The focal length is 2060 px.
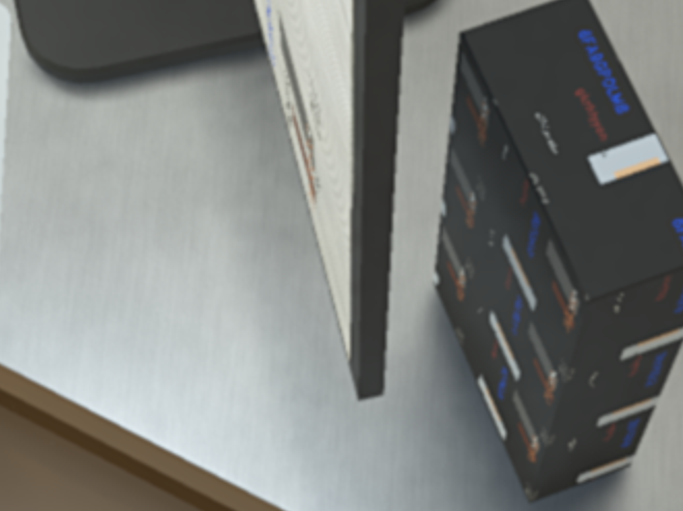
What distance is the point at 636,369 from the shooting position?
608mm

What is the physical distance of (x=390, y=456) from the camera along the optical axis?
0.71 meters

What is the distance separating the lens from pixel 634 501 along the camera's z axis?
70.8 cm

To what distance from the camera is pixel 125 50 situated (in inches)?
30.10

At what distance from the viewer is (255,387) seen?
72.3 cm

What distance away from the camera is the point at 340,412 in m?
0.72

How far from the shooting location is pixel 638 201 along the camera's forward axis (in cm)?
54.7

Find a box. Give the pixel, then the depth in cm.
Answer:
(563, 245), 54.2 cm

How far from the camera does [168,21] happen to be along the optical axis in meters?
0.77
